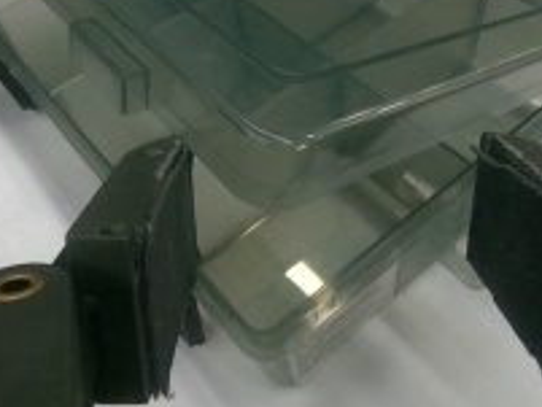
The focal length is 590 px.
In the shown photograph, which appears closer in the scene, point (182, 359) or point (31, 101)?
point (182, 359)

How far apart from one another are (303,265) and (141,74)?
7.3cm

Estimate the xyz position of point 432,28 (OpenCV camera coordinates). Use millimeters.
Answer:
(50, -54, 179)

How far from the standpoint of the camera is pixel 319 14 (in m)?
0.214

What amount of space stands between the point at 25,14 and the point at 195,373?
13.1 cm

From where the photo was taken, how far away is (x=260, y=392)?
0.502 feet

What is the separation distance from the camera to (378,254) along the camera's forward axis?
127 mm

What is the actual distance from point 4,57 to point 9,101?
0.038m

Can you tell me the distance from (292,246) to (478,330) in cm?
5.7

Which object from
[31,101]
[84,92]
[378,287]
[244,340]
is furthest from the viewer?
[31,101]

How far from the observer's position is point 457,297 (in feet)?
0.529

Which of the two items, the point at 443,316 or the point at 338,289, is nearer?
the point at 338,289

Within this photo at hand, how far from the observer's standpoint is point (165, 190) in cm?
8.8

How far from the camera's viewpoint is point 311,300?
4.76 inches

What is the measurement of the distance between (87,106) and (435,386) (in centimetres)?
12.4

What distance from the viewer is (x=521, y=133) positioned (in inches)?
5.15

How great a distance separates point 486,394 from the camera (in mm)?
145

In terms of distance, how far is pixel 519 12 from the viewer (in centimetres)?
17.5

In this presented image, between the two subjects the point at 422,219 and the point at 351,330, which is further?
the point at 351,330

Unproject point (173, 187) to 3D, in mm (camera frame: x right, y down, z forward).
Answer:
(-15, -3, 92)

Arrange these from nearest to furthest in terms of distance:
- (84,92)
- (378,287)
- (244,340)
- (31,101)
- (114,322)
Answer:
(114,322), (244,340), (378,287), (84,92), (31,101)

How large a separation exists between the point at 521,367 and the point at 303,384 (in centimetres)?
5.6

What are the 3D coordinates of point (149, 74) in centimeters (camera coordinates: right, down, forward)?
(-2.7, -3.0, 13.5)
